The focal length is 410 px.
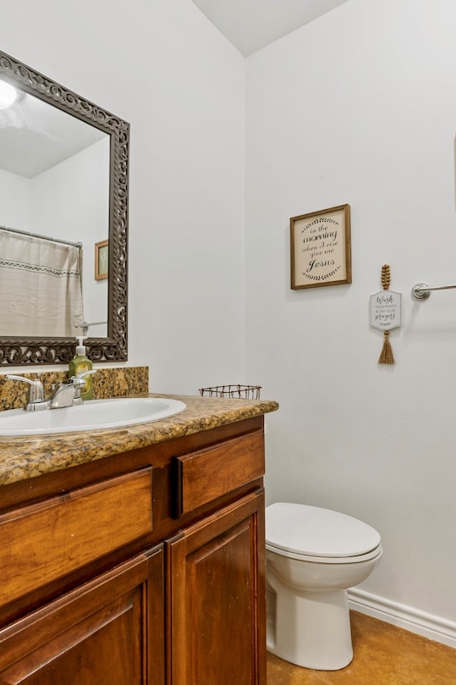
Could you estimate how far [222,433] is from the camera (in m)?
0.99

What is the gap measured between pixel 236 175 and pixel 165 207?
24.4 inches

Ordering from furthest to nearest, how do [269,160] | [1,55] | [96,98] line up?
[269,160] → [96,98] → [1,55]

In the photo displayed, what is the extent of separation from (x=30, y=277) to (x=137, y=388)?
1.65 ft

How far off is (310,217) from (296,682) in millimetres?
1772

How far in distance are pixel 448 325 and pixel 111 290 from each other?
124 centimetres

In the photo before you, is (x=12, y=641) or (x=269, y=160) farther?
(x=269, y=160)

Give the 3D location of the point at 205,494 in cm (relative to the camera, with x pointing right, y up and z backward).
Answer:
(-5, -33, -91)

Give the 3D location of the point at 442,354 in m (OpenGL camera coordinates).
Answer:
(0.82, -0.04, -1.53)

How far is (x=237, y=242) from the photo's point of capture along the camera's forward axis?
206 cm

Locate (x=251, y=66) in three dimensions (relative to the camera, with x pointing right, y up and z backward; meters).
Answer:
(0.13, 1.46, -2.09)

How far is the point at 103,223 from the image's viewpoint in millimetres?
1359

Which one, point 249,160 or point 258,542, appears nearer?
point 258,542

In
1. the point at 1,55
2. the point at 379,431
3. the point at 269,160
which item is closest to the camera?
the point at 1,55

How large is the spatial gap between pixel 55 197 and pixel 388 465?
156 cm

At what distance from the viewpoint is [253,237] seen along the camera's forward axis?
2081mm

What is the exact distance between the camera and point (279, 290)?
1985mm

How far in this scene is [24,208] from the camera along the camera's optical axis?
3.79 feet

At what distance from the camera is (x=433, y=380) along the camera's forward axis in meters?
1.55

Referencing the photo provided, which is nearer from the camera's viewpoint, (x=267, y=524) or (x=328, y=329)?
(x=267, y=524)

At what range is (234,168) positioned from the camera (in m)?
2.04

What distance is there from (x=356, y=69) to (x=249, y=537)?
6.26 feet

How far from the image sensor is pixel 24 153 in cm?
116
